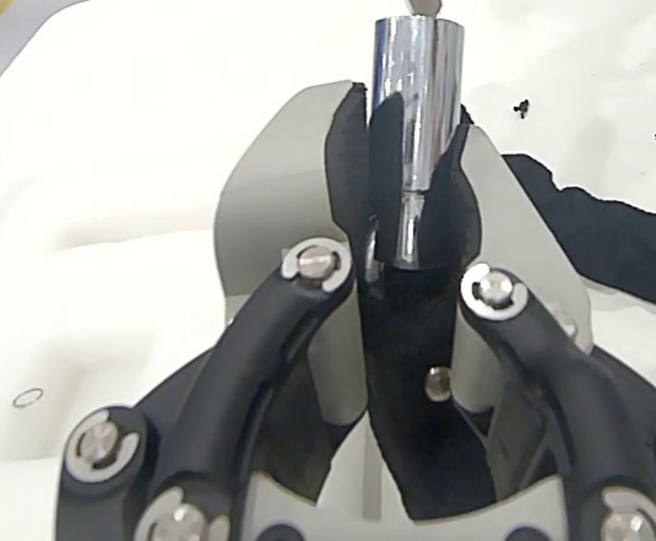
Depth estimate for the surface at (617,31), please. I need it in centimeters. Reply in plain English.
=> The surface at (617,31) appears at a camera distance of 32.8 cm.
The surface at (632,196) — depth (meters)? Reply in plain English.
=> From the viewpoint of this photo, the surface at (632,196) is 0.250 m away.
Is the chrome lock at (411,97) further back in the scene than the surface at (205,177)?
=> no
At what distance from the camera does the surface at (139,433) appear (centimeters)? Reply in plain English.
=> Looking through the camera, the surface at (139,433) is about 8.2 cm away.
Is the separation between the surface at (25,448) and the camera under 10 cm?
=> no
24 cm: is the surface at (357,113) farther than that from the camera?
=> no
